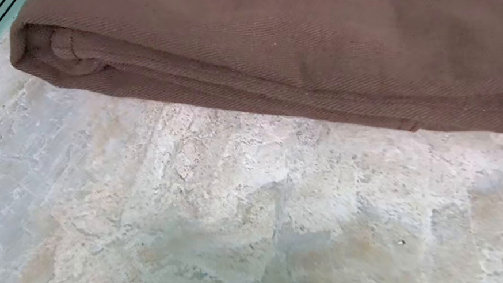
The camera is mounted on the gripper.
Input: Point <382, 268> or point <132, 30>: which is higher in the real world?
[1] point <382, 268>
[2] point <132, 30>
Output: [2]
